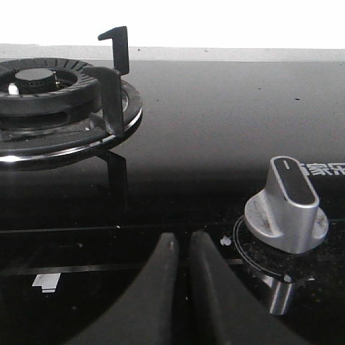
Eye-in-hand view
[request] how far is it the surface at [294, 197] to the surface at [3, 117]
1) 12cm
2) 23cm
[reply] 2) 23cm
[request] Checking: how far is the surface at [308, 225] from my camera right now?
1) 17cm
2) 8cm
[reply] 1) 17cm
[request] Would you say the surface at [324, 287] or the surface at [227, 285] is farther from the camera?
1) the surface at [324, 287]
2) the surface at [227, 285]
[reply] 1) the surface at [324, 287]
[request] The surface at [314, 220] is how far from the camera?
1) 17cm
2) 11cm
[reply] 1) 17cm
